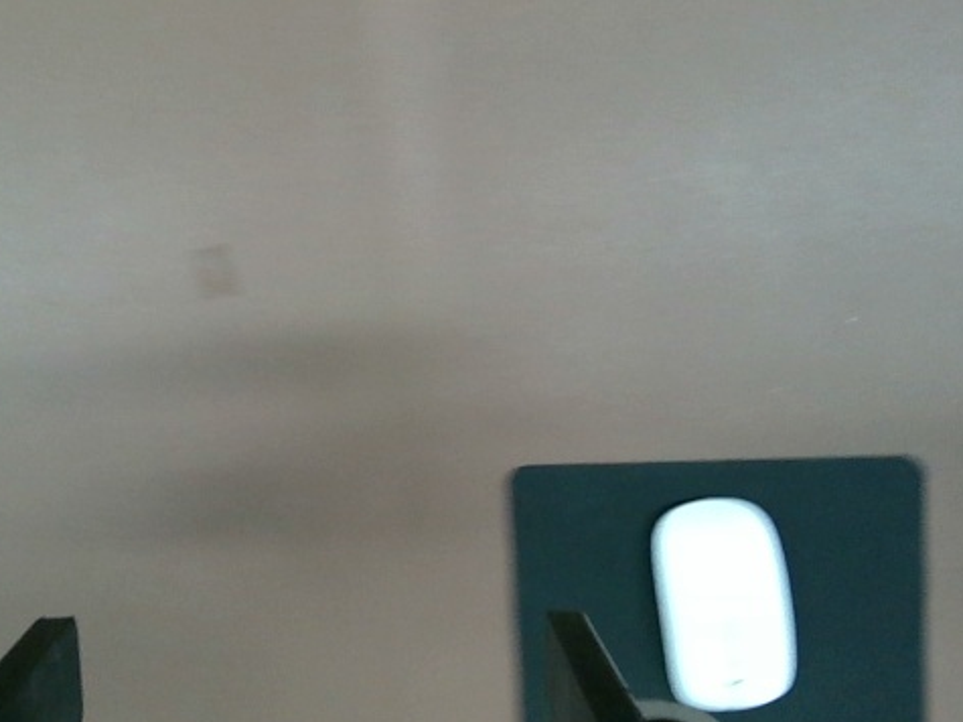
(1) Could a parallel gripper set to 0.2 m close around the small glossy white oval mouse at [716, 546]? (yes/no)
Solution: Yes
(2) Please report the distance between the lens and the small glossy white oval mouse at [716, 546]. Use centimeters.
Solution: Depth: 40.5 cm.
